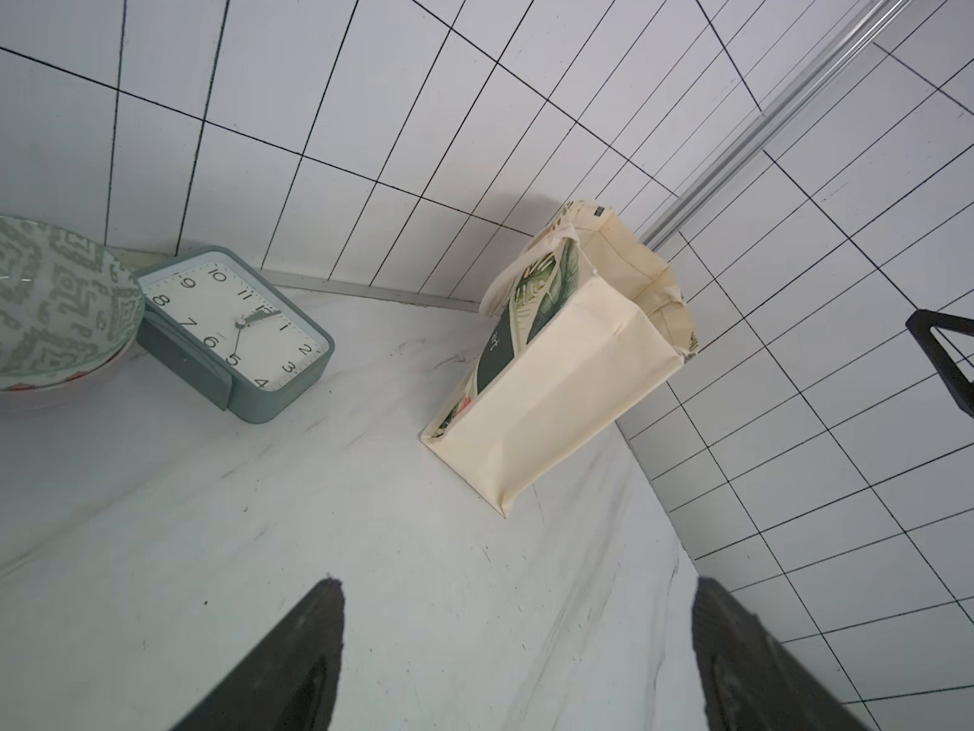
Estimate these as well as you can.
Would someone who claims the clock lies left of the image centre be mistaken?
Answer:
no
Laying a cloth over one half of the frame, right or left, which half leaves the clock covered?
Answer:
left
